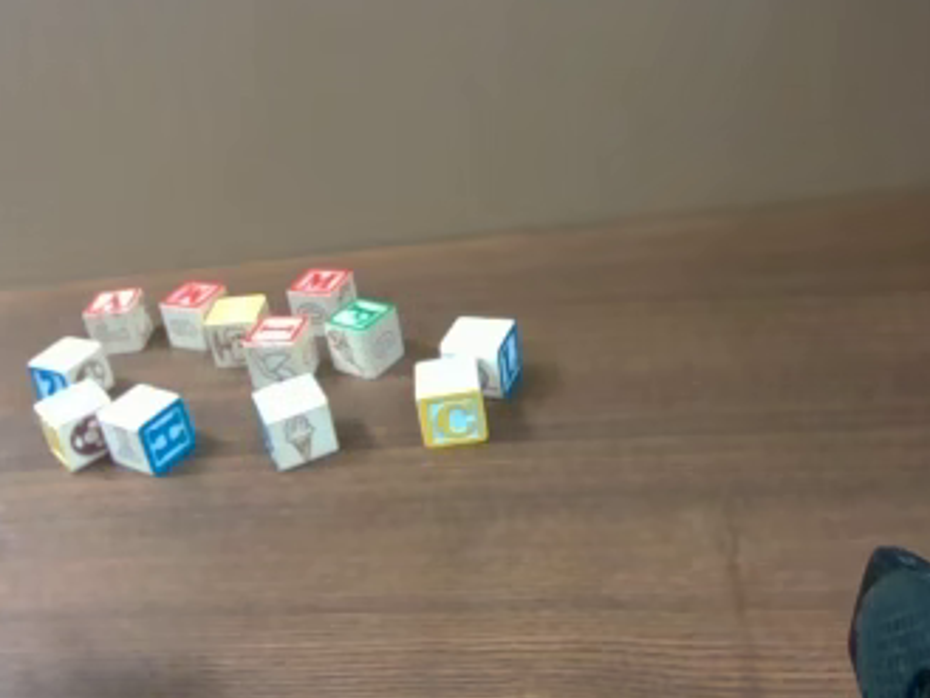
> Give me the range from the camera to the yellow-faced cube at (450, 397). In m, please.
Approx. 0.419 m.
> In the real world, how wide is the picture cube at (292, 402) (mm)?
Approx. 31 mm.
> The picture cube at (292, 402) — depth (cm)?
Approx. 43.2 cm.
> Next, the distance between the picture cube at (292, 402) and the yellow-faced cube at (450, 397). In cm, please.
Approx. 7.5 cm.
